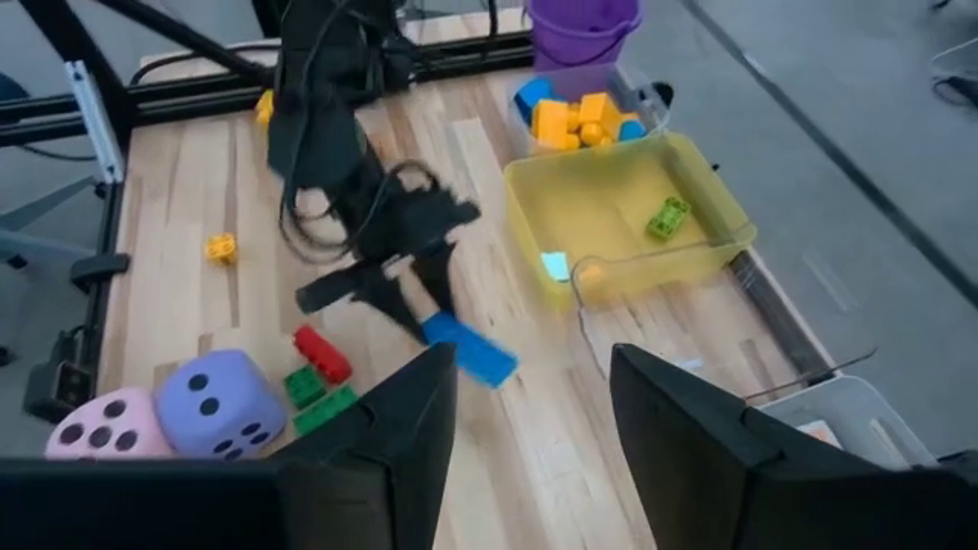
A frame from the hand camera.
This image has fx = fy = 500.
(1) What's the remaining forward stroke to the green brick near (303, 382)?
[A] 33 centimetres
[B] 21 centimetres
[C] 53 centimetres
[D] 13 centimetres
Solution: A
(2) From the wrist cam's point of view, where is the green brick near (303, 382) relative to the gripper's aim, horizontally and vertically?
[A] left: 20 centimetres and down: 22 centimetres
[B] left: 20 centimetres and up: 22 centimetres
[C] right: 20 centimetres and up: 22 centimetres
[D] right: 20 centimetres and down: 22 centimetres
Solution: A
